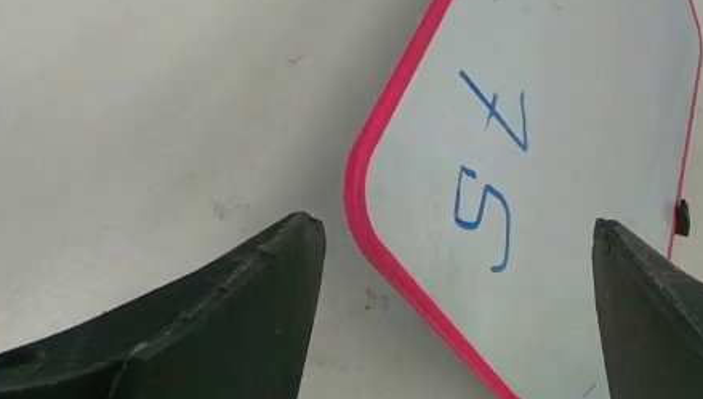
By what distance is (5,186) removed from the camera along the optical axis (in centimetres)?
35.7

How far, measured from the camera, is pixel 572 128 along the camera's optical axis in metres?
0.351

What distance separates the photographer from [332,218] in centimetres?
41.6

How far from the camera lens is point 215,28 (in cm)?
41.9

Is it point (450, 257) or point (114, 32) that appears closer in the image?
point (450, 257)

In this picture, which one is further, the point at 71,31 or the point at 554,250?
the point at 71,31

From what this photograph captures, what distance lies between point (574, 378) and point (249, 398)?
0.884 ft

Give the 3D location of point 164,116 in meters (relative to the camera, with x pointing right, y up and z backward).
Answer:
(-0.099, 0.046, -0.395)

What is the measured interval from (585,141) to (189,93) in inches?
8.70

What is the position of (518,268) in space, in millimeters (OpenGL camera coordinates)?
(73, -30, -299)

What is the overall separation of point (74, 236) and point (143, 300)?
0.913ft

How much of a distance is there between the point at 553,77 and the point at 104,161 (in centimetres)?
23.1

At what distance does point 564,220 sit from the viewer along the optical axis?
341 mm

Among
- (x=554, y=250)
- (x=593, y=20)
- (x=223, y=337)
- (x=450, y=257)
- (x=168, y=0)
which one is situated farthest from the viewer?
(x=168, y=0)

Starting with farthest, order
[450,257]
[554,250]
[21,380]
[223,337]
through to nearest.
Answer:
[554,250], [450,257], [223,337], [21,380]

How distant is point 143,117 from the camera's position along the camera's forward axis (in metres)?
0.390

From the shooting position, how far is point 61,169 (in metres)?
0.368

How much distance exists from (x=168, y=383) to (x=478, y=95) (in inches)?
8.36

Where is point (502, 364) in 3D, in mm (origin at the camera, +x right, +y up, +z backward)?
(63, -68, -285)

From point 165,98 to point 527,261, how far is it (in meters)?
0.217

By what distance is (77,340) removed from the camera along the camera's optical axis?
0.296ft

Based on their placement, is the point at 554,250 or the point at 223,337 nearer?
the point at 223,337

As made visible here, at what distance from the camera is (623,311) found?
109mm
